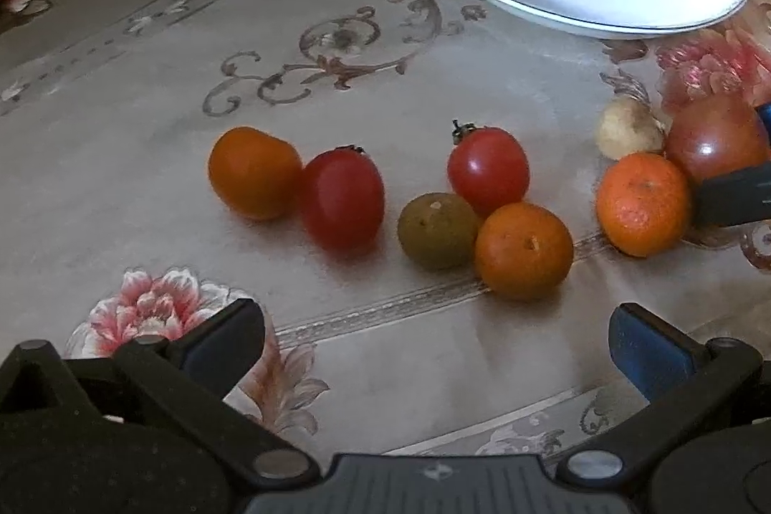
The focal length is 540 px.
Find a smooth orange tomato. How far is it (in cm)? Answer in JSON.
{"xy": [255, 173], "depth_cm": 17.0}
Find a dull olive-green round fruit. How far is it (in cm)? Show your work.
Position in the image: (438, 231)
Edge pixels: (427, 270), (446, 192)
Size in the image = sqrt((446 - 427)^2 + (270 - 192)^2) = 80 px
Actual size: about 2.5 cm
Distance = focal length * actual size / size in the image = 540 * 2.5 / 80 = 16.9 cm
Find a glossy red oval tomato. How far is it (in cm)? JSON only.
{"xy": [341, 197], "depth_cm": 16.7}
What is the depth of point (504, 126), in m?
0.215
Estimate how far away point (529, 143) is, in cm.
21.0
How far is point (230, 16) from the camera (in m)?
0.252
